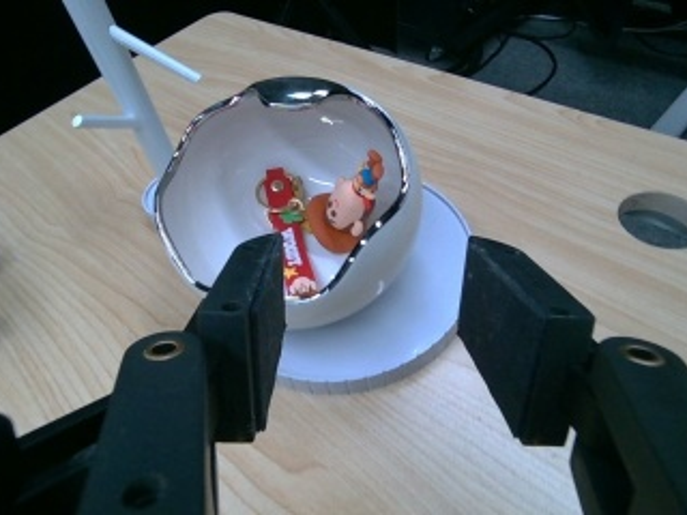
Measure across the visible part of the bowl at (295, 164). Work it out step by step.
Physical span ≈ 13.7 cm
Opposite edges: (177, 149), (411, 246)
Span in pixels = √((411 − 177)² + (246 − 149)²) = 253 px
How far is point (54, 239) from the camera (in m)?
0.363
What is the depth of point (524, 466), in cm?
21.7
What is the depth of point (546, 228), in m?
0.303
